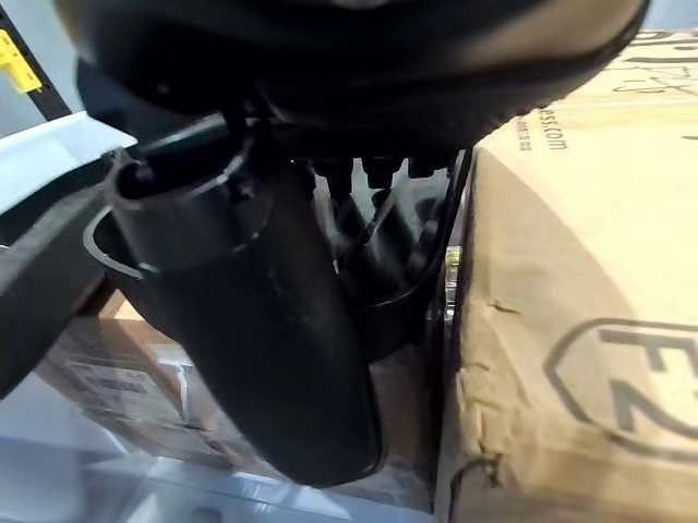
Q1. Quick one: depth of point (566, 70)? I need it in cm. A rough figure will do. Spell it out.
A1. five centimetres

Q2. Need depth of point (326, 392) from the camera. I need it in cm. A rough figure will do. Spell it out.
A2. seven centimetres

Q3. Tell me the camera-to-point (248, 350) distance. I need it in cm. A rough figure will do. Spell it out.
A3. six centimetres

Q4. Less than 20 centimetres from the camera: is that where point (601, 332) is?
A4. yes

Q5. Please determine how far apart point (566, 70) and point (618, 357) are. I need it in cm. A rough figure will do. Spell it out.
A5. six centimetres

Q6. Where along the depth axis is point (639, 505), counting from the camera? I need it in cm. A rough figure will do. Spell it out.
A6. five centimetres

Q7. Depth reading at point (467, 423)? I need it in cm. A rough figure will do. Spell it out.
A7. six centimetres

